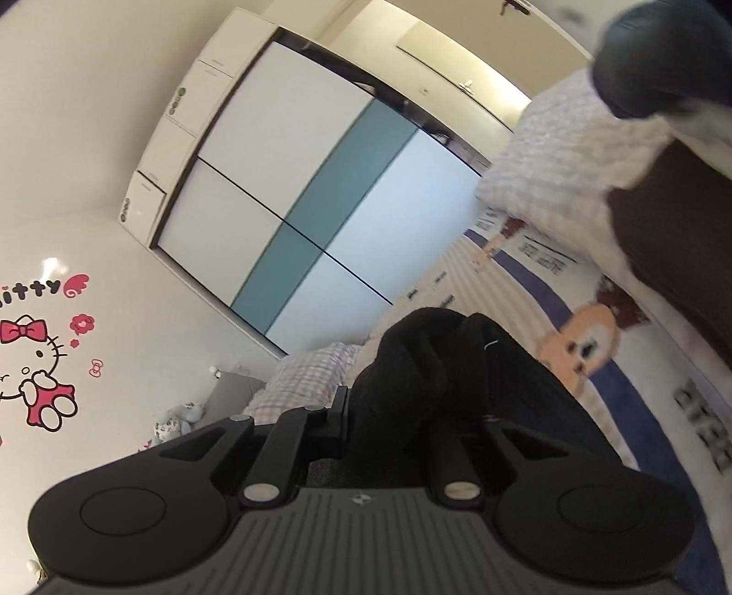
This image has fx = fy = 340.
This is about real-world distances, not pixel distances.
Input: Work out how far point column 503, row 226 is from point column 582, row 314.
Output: 0.58 meters
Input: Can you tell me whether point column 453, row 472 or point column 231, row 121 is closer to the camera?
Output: point column 453, row 472
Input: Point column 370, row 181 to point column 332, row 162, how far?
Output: 0.23 meters
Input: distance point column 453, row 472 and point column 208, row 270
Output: 2.26 meters
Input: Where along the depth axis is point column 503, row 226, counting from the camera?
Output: 0.88 meters
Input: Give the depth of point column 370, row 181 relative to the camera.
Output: 1.69 meters
